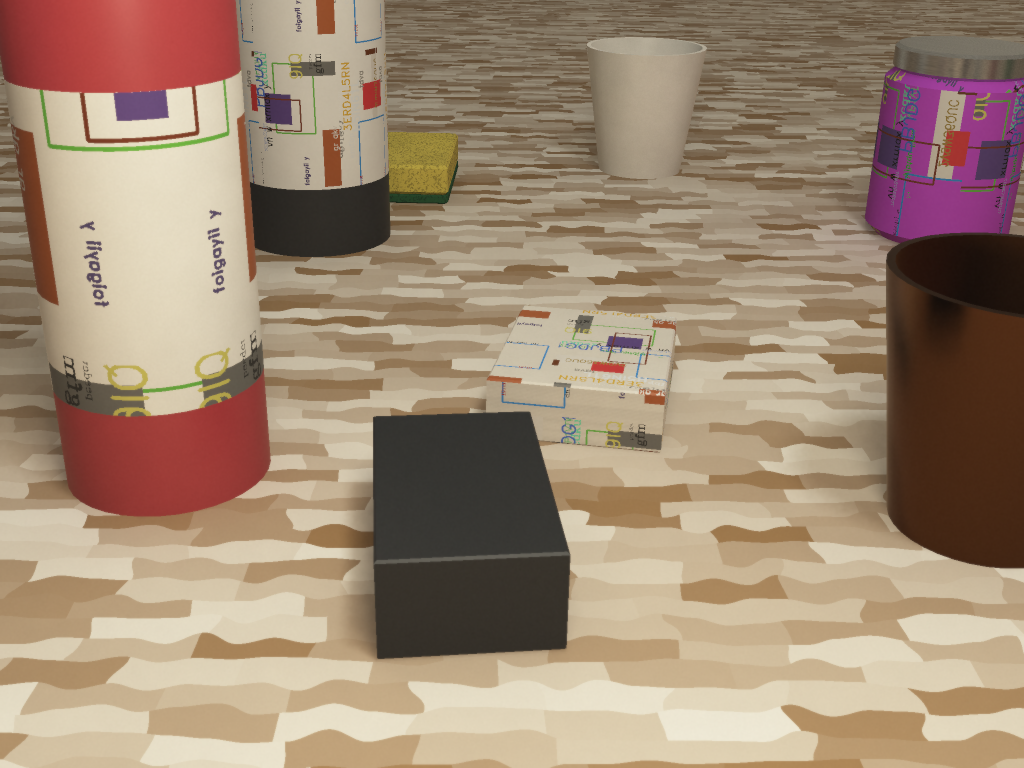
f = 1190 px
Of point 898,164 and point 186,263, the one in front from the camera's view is point 186,263.
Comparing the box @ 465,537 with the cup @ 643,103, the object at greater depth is the cup.
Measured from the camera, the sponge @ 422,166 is 79.2 cm away.
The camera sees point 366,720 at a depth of 33.0 cm.
